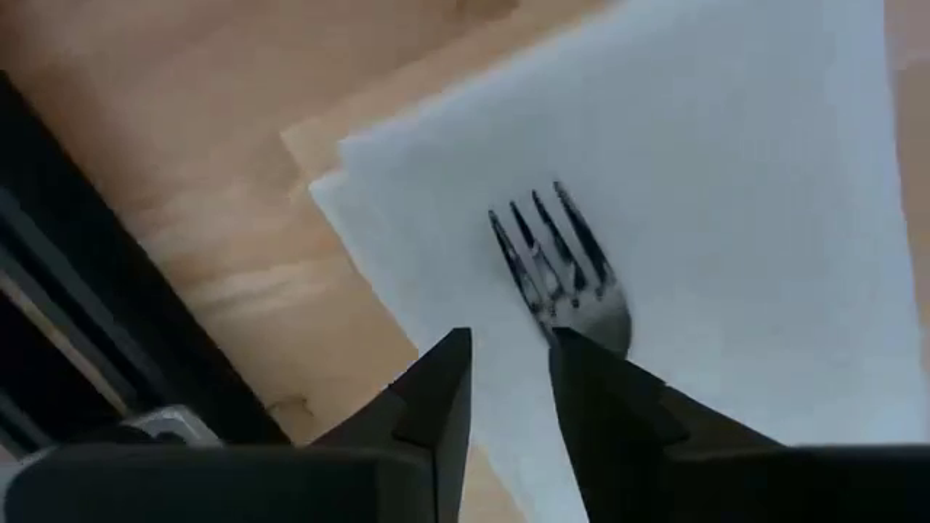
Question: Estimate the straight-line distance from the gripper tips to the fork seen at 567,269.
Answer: About 1.2 inches

